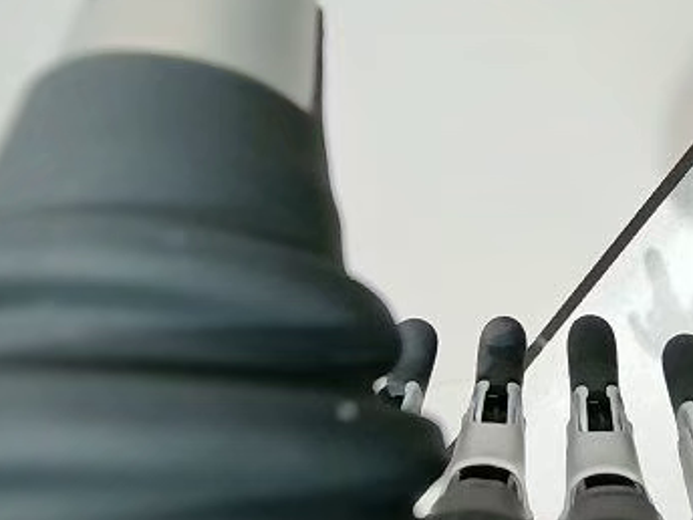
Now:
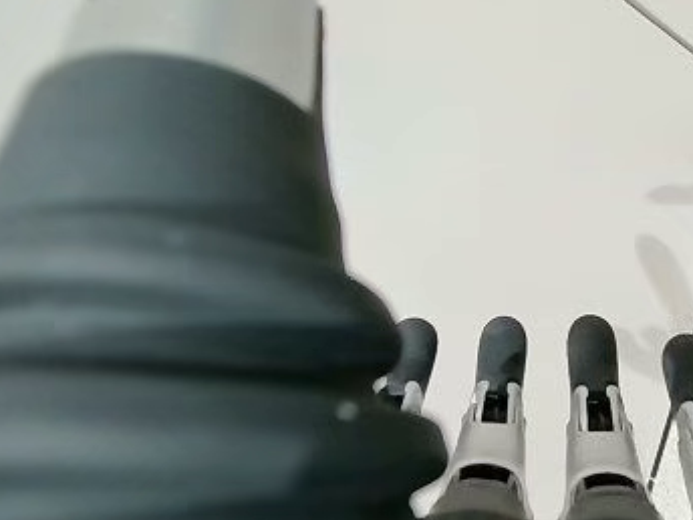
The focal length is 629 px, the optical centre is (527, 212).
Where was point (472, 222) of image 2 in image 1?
[441, 24]
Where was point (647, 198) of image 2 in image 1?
[622, 87]
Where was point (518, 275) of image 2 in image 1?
[472, 97]
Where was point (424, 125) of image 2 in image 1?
out of view
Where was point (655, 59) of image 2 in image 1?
out of view
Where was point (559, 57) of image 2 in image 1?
out of view
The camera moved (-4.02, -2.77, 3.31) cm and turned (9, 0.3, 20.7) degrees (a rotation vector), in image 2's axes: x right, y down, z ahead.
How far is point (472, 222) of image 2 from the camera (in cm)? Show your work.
In image 1: (441, 24)
Lens distortion: small
Corrected for the turn = (441, 24) rotated by (-9, -0.3, -20.7) degrees = (398, 167)
Disparity in x = 398 - 472 = -74 px
Pixels from centre = 398 - 527 = -129 px
Depth = (focal length * move right - pixels from centre * move ahead) / disparity = (629 * (-4.02) - (-129) * 3.31) / (-74) = (-2528.58 - (-426.99)) / (-74) = -2101.59 / (-74) = 28.4 cm
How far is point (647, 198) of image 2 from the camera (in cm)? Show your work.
In image 1: (622, 87)
Lens distortion: small
Corrected for the turn = (622, 87) rotated by (-9, -0.3, -20.7) degrees = (585, 161)
Disparity in x = 585 - 647 = -62 px
Pixels from centre = 585 - 527 = 58 px
Depth = (focal length * move right - pixels from centre * move ahead) / disparity = (629 * (-4.02) - 58 * 3.31) / (-62) = (-2528.58 - 191.98) / (-62) = -2720.56 / (-62) = 43.9 cm
